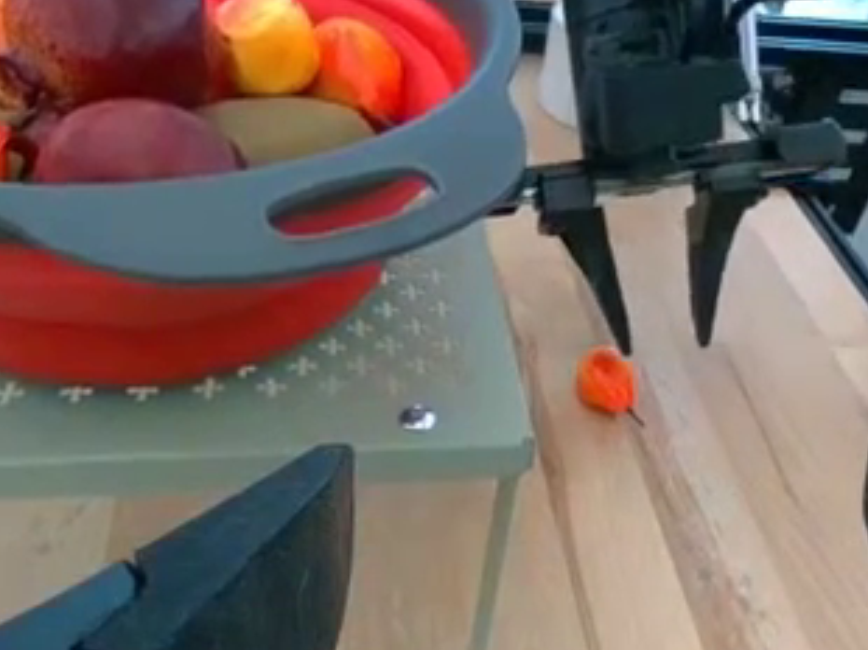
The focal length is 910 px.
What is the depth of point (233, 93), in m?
0.250
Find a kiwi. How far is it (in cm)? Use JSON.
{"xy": [287, 127], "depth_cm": 24.1}
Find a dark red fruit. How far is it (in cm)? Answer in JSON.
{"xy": [127, 138], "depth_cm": 18.8}
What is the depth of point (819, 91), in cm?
86.9
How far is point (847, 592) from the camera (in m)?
0.397
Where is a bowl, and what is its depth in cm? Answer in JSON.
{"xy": [189, 239], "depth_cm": 14.9}
